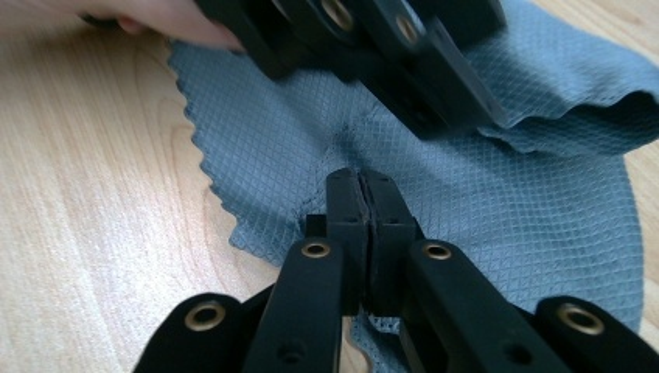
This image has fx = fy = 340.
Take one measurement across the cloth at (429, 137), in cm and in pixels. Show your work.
Real size ≈ 15.7 cm
Opposite edges: (185, 95), (626, 172)
Size in the image = √((626 - 185)² + (172 - 95)²) = 448 px
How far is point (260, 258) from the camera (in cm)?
10.1
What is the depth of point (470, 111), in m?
0.079
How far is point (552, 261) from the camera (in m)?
0.092
